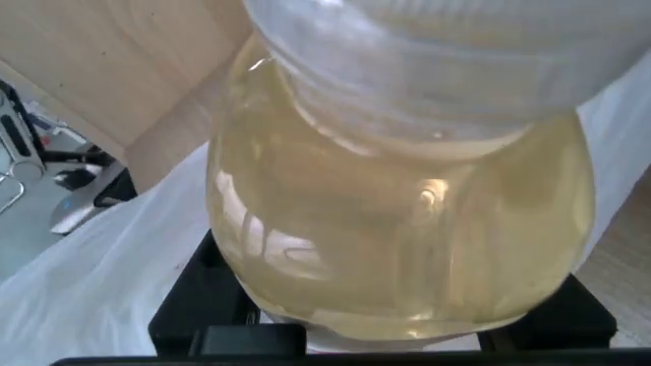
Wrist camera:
What's the difference between how far the surface at column 19, row 128 is and how far the surface at column 36, row 17 is from the camera?
a. 59 cm
b. 86 cm
c. 40 cm
-> b
depth of the surface at column 50, row 160
a. 223 cm
b. 136 cm
c. 83 cm
d. 51 cm
-> b
Not the pixel distance, the real one: how far is the surface at column 41, row 177 from the surface at column 36, row 17?
a. 126 cm
b. 268 cm
-> a
